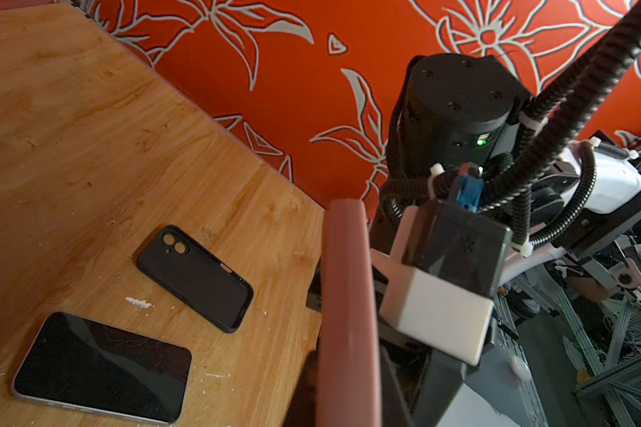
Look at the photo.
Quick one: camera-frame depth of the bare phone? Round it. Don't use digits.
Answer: Thirty-five centimetres
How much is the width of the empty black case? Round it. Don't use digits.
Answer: Seven centimetres
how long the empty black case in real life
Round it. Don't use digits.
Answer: Sixteen centimetres
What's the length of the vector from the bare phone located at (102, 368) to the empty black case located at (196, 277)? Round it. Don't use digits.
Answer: Fourteen centimetres
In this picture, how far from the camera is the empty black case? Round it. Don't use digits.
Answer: Forty-nine centimetres
